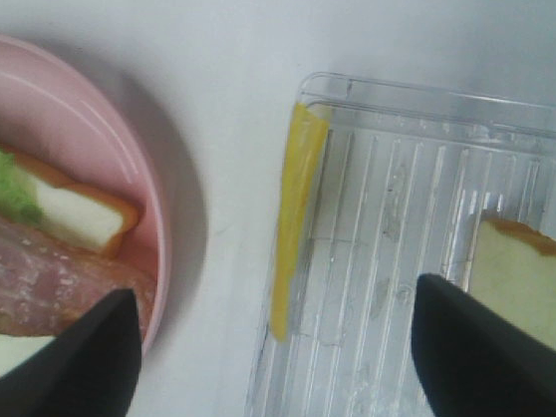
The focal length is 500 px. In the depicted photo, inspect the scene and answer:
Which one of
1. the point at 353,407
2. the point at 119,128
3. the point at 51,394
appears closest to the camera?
the point at 51,394

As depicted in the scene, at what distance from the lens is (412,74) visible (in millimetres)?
242

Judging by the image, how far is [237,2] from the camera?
0.799 feet

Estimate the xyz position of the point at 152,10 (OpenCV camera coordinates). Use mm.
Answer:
(-63, -100, 247)

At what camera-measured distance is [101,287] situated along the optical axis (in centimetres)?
23.4

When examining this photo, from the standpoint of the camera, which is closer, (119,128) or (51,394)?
(51,394)

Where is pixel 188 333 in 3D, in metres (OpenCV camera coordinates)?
(-0.047, 0.066, 0.265)

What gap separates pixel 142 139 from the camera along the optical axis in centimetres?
25.6

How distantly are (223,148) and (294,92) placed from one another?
0.045 m

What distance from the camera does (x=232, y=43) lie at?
24.6 centimetres

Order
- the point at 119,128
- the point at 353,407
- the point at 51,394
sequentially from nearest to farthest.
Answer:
the point at 51,394
the point at 119,128
the point at 353,407

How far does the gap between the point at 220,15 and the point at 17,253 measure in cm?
14.9

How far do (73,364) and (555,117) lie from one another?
23.6 centimetres

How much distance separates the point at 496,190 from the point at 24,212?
225 millimetres

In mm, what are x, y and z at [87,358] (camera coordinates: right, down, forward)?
(-34, 27, 90)

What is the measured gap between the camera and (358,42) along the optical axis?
0.242 meters

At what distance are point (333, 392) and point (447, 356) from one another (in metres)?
0.171

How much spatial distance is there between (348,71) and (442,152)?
0.198 feet

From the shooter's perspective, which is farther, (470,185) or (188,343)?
(188,343)

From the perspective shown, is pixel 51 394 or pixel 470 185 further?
pixel 470 185

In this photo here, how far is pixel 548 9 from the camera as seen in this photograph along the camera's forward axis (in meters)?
0.234

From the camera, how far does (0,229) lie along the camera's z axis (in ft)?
0.753

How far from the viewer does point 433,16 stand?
238 millimetres
